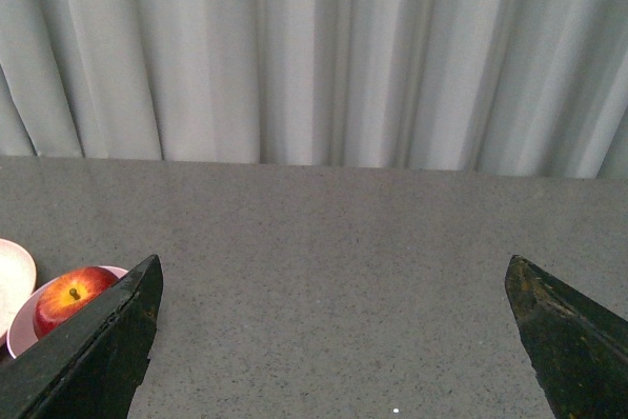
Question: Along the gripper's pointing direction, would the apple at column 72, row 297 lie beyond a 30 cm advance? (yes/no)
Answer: No

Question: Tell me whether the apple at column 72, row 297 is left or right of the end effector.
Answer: Looks like left.

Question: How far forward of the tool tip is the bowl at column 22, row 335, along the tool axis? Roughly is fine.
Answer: Looks like 7 in.

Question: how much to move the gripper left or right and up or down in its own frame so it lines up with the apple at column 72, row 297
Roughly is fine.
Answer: Move 8 in to the left and 8 in down.

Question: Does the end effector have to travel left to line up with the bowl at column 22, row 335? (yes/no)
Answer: Yes

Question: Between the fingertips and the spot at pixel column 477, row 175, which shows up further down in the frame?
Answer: In the frame, the fingertips appear further down.

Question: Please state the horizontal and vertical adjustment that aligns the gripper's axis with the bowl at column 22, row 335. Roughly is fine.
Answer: To center the bowl at column 22, row 335 on the tool axis, the gripper moves 10 in to the left and 10 in down.

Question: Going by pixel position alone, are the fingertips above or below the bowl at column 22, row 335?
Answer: In the photo, the fingertips are above the bowl at column 22, row 335.

